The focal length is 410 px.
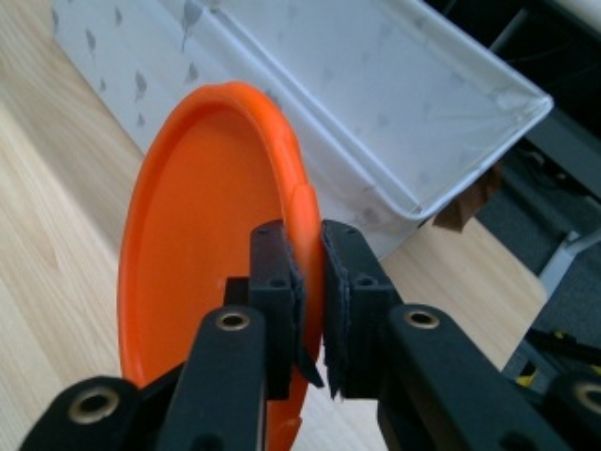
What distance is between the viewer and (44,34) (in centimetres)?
47.6

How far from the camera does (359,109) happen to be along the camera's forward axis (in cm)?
55.4

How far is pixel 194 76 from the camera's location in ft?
1.00

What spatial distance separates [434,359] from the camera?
62 millimetres

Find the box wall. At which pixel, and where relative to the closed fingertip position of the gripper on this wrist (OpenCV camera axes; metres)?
(154, 76), offset (-0.127, -0.139, 0.233)

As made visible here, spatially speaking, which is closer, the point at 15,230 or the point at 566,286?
the point at 15,230

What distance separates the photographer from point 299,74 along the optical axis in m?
0.59

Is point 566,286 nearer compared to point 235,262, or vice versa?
point 235,262

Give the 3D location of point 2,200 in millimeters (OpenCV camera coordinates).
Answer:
(-271, -23, 348)

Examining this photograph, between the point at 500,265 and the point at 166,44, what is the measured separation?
0.47 metres

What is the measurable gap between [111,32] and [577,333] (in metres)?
1.75

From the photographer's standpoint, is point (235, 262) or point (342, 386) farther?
point (235, 262)

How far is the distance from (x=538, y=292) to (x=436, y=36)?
0.34 metres

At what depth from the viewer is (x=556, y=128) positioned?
159.3cm

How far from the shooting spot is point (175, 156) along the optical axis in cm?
21.4

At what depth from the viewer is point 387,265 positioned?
0.47 meters

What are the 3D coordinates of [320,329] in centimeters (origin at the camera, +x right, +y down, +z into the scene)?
(0.4, 2.4, 9.5)
